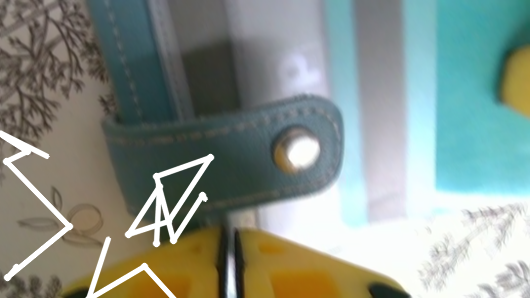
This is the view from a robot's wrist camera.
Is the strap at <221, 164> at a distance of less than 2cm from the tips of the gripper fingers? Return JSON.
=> {"result": false}
